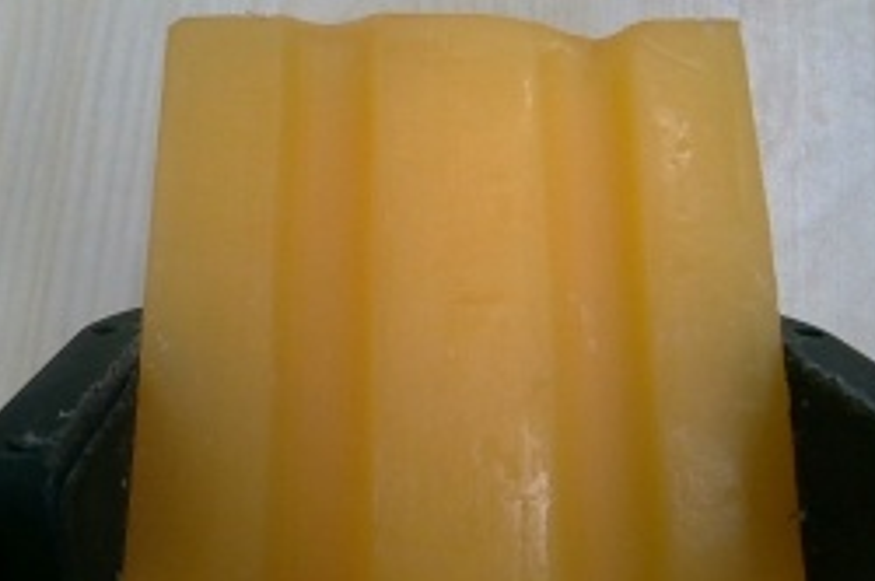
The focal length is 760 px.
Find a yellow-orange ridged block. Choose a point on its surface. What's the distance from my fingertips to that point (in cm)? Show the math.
Where the fingertips would meet: at (443, 355), depth ~ 11.4 cm
Yellow-orange ridged block: at (463, 488), depth ~ 7.4 cm
Forward = object depth - fingertip depth = 7.4 - 11.4 = -4.0 cm
Right of the fingertips ~ -0.1 cm
Down from the fingertips ~ 1.0 cm
Straight-line distance = sqrt(forward**2 + right**2 + down**2) = sqrt((-4.0)**2 + (-0.1)**2 + 1.0**2) = 4.1 cm
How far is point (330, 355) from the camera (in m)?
0.078
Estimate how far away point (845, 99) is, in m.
0.190
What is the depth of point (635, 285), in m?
0.079
